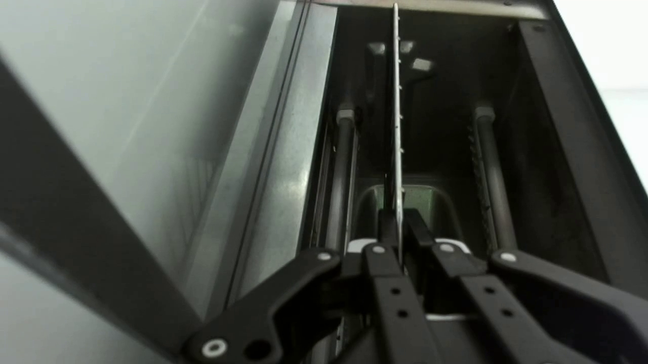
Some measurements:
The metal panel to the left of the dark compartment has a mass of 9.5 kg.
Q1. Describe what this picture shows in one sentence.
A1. A black jointed gripper is lined up with a thin, upright metal strip or plate inside a dark, box-like metal compartment with a dark rod on each side.

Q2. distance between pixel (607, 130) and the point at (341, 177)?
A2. Looks like 17.5 centimetres.

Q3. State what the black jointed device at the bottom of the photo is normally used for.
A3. It is used to grasp and hold objects.

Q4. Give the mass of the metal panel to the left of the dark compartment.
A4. 9.5 kg

